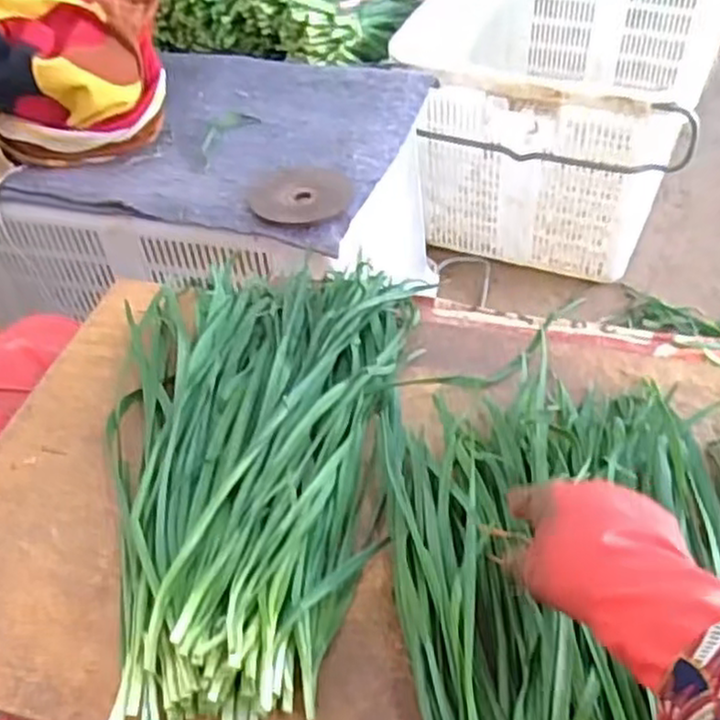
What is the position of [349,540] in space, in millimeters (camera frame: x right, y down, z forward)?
(-7, 145, 537)

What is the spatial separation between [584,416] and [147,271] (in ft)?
2.142

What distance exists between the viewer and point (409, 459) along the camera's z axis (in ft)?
1.893

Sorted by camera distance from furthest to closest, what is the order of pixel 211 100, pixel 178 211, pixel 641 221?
pixel 641 221 > pixel 211 100 > pixel 178 211

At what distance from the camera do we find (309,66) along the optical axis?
1184 millimetres

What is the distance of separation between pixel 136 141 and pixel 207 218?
198 mm

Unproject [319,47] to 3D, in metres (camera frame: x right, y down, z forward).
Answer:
(-0.056, -0.453, 1.220)

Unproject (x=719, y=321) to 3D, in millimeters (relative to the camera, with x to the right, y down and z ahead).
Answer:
(622, -50, 1225)

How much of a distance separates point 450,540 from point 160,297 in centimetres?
41.9

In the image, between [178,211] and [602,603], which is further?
[178,211]

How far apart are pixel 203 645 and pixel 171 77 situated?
0.972m

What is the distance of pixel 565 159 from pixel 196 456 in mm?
863

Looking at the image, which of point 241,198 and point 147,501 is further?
point 241,198

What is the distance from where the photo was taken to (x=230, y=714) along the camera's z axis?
1.439 ft

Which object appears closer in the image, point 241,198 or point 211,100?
point 241,198

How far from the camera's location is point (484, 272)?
137.3cm

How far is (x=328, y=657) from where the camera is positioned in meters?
0.475

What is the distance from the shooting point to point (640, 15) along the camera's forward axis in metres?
1.643

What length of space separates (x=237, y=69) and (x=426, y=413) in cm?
76.9

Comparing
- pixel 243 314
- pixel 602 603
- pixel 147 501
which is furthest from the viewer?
pixel 243 314

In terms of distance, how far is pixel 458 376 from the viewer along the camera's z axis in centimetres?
67.2

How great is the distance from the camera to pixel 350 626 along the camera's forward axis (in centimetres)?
49.2

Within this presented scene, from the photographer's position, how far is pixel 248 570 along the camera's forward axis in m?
0.466
